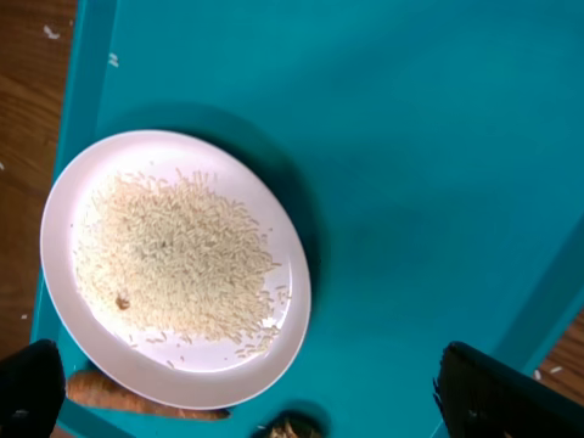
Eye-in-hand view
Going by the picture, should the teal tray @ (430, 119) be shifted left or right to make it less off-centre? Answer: Left
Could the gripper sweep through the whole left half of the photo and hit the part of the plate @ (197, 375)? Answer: Yes
